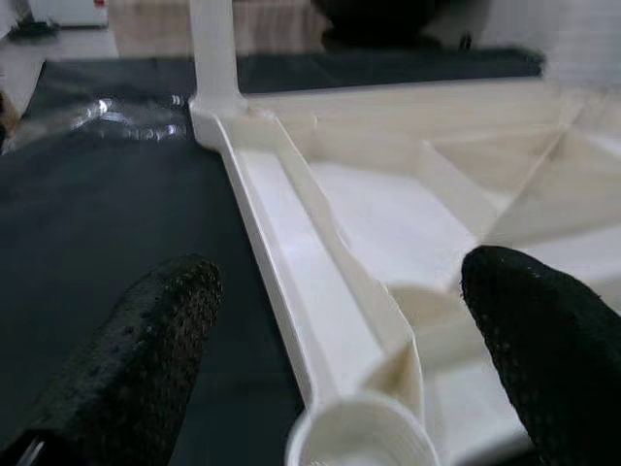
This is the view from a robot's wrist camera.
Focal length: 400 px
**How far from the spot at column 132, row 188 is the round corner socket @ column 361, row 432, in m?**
Estimated: 0.245m.

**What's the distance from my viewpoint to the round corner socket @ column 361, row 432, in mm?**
Around 145mm.

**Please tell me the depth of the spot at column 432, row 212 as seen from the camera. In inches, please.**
The depth is 11.9in.

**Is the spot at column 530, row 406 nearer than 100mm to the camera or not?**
yep

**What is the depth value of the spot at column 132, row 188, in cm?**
Maybe 30.0cm.

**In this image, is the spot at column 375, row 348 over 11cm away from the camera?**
yep

